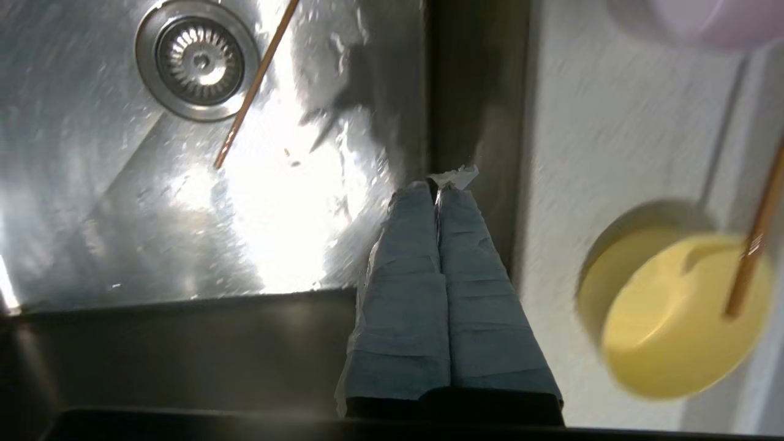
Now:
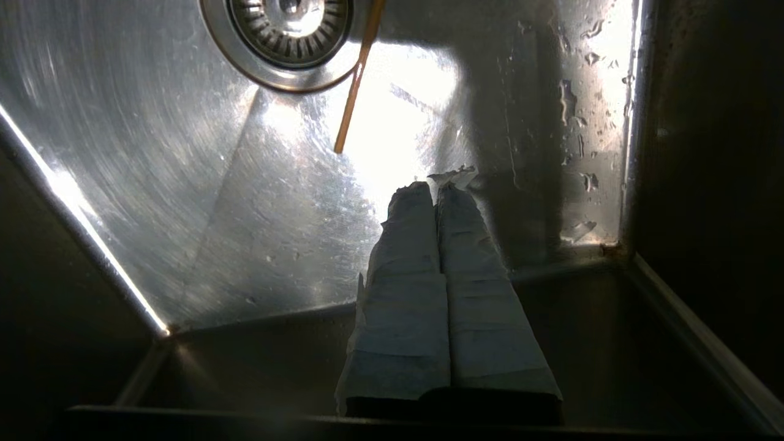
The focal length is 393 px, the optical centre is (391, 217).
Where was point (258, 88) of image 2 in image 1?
[165, 112]
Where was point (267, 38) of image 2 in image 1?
[180, 80]
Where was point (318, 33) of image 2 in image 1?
[218, 85]
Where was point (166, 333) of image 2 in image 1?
[15, 312]
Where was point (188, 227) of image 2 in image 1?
[74, 210]
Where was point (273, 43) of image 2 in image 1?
[183, 84]
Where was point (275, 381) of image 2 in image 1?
[117, 351]
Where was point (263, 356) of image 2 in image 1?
[112, 334]
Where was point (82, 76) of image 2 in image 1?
[18, 75]
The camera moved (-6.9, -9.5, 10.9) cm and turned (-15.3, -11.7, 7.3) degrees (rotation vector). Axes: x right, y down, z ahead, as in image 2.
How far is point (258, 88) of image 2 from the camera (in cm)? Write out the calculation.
Match in image 1: (165, 112)
Lens distortion: small
Without the rotation = (165, 112) rotated by (15.3, 11.7, -7.3) degrees = (228, 31)
Disparity in y = 31 - 88 = -57 px
Pixels from centre = 31 - 217 = -186 px
Depth = (focal length * move down - pixels from centre * move ahead) / disparity = (393 * (-9.5) - (-186) * 10.9) / (-57) = (-3733.5 - (-2027.4)) / (-57) = -1706.1 / (-57) = 29.9 cm
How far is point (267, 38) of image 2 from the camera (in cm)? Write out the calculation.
Match in image 1: (180, 80)
Lens distortion: small
Without the rotation = (180, 80) rotated by (15.3, 11.7, -7.3) degrees = (233, -7)
Disparity in y = -7 - 38 = -45 px
Pixels from centre = -7 - 217 = -224 px
Depth = (focal length * move down - pixels from centre * move ahead) / disparity = (393 * (-9.5) - (-224) * 10.9) / (-45) = (-3733.5 - (-2441.6)) / (-45) = -1291.9 / (-45) = 28.7 cm
